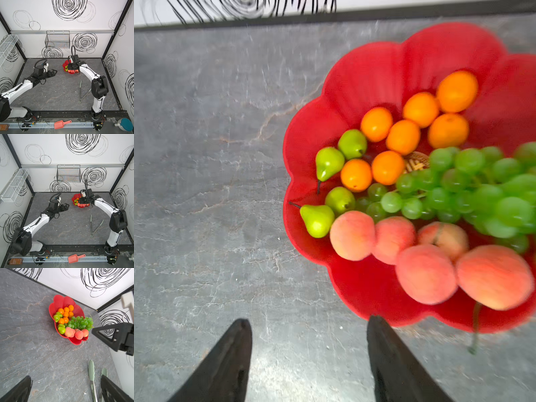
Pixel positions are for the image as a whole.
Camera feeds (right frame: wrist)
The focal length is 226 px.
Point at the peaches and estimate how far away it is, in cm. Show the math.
Location: (425, 273)
Edges: (400, 284), (452, 265)
Apparent span = sqrt((452 - 400)**2 + (284 - 265)**2) = 55 px
Physical span ~ 4.0 cm
Distance from the camera = focal length * physical span / apparent span = 226 * 4.0 / 55 = 16.4 cm
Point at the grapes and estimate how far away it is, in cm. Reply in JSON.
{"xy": [481, 194], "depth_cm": 16.3}
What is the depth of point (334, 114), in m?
0.25
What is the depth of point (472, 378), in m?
0.20
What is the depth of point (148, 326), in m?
0.31
